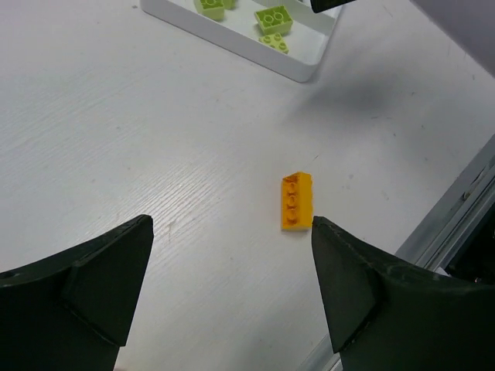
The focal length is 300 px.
Figure out whether the green brick at (274, 19) lies left or right of the hand.
right

tcp to the green brick at (274, 19) along the approach axis, how far
Roughly is fine.
0.37 metres

